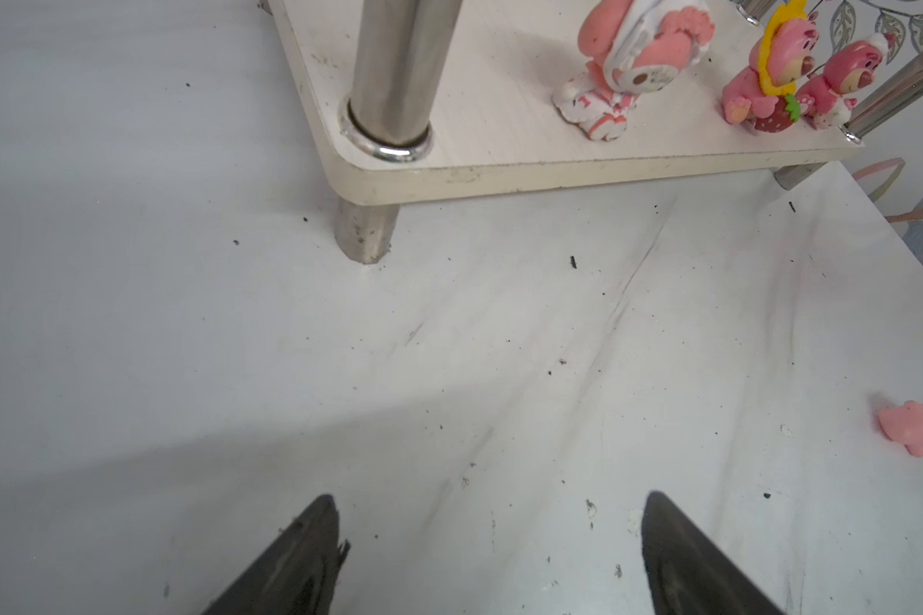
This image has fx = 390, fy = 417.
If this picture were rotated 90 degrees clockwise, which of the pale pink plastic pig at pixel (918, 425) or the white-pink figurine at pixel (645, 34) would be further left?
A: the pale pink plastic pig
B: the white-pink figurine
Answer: A
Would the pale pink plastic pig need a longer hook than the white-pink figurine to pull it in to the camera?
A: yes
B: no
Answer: A
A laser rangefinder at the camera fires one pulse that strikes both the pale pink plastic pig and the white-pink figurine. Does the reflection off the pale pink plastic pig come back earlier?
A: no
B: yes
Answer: A
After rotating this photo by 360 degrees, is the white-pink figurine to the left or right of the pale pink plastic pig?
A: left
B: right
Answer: A
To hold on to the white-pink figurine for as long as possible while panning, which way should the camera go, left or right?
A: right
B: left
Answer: A
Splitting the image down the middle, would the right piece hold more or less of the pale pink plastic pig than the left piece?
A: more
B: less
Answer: A
